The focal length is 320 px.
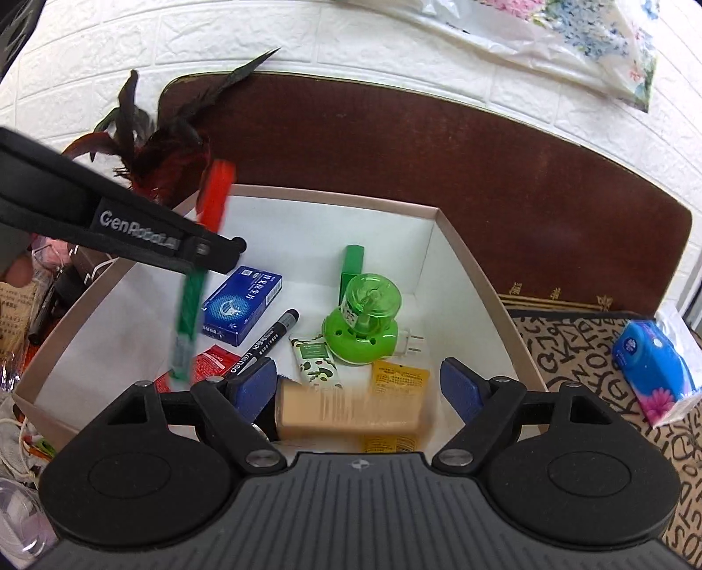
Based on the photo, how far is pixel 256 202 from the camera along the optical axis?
33.5cm

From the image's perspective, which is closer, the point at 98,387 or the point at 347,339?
the point at 98,387

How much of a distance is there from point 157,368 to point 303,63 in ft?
1.08

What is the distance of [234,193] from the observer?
1.074 feet

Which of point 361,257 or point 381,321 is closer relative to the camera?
point 381,321

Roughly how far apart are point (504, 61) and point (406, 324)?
0.33m

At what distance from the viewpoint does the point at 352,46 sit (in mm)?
278

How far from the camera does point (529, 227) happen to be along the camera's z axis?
370 mm

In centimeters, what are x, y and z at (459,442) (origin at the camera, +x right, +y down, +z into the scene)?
(2.1, 3.4, 6.2)

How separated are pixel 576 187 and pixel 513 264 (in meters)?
0.14

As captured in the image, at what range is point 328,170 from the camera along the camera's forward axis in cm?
33.0

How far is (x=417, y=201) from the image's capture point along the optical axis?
35.1 centimetres

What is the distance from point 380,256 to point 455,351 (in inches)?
6.08

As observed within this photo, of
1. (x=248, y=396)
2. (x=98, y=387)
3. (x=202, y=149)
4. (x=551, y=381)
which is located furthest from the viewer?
(x=551, y=381)

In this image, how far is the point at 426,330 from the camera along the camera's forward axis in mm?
346

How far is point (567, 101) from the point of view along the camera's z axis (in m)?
0.31

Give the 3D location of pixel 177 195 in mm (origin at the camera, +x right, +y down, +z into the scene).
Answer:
(-202, -97, 311)

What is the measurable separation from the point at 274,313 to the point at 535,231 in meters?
0.33

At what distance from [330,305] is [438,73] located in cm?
28.8

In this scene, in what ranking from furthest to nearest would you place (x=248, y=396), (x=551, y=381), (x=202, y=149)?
(x=551, y=381) → (x=202, y=149) → (x=248, y=396)

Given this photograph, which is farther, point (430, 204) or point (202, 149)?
point (430, 204)

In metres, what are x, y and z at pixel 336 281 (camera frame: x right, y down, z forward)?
(-0.029, -0.004, 0.390)

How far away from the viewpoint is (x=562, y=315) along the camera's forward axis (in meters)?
0.40
